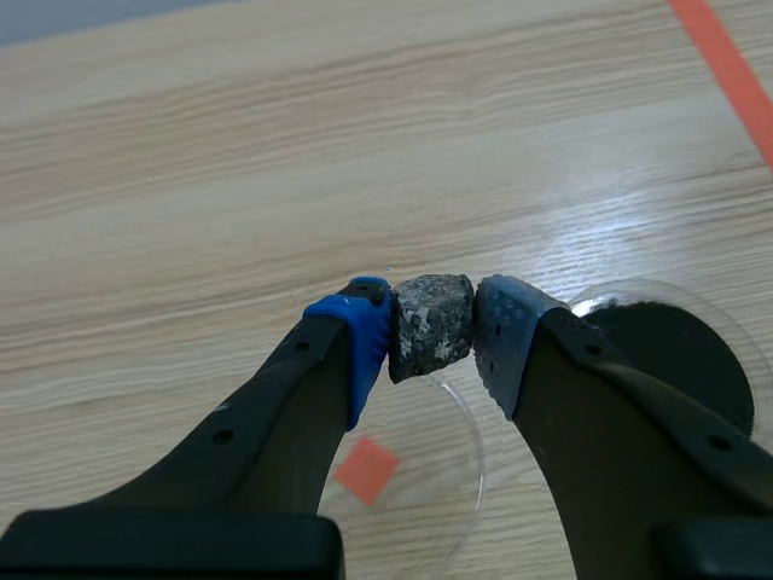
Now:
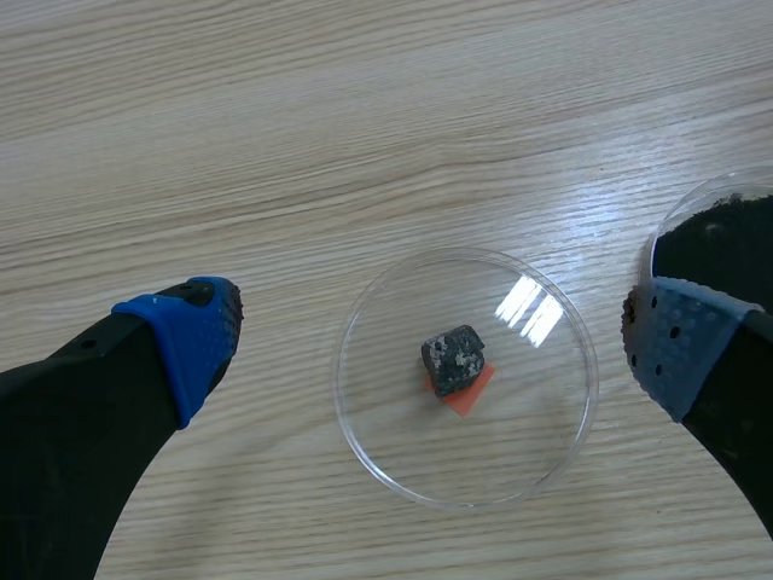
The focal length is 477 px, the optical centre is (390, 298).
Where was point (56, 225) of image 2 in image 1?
[2, 316]
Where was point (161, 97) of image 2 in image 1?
[112, 197]
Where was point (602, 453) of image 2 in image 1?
[492, 539]
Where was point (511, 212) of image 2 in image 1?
hidden
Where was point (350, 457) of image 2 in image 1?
hidden
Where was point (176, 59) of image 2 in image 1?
[129, 162]
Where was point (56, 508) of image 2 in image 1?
on the gripper
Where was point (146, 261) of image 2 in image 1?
[87, 353]
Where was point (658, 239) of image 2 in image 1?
hidden
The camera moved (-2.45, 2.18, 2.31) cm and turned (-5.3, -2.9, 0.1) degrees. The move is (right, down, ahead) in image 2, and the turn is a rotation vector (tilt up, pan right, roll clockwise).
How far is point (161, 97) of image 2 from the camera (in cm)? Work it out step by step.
Match in image 1: (112, 197)
Lens distortion: small
Without the rotation = (112, 197) rotated by (5.3, 2.9, -0.1) degrees = (137, 154)
Parallax in y = 154 − 97 = 57 px
Pixels from centre = 154 − 298 = -144 px
Depth = (focal length × move down − pixels from centre × move ahead) ÷ parallax = (477 × 2.18 − (-144) × 2.31) ÷ 57 = (1039.86 − (-332.64)) ÷ 57 = 1372.5 ÷ 57 = 24.1 cm
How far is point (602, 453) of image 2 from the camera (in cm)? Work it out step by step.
Match in image 1: (492, 539)
Lens distortion: small
Without the rotation = (492, 539) rotated by (5.3, 2.9, -0.1) degrees = (513, 488)
Parallax in x = 513 − 602 = -89 px
Pixels from centre = 513 − 390 = 123 px
Depth = (focal length × move right − pixels from centre × move ahead) ÷ parallax = (477 × (-2.45) − 123 × 2.31) ÷ (-89) = (-1168.65 − 284.13) ÷ (-89) = -1452.78 ÷ (-89) = 16.3 cm
